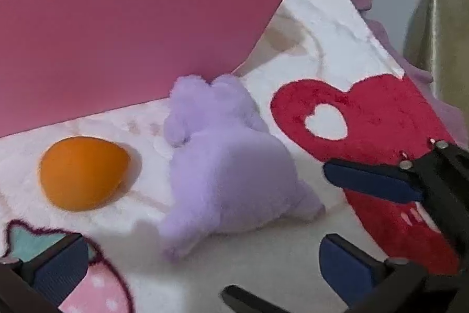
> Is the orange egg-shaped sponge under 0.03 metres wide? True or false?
false
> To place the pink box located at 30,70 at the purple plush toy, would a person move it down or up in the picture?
down
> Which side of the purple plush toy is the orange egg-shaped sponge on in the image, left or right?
left
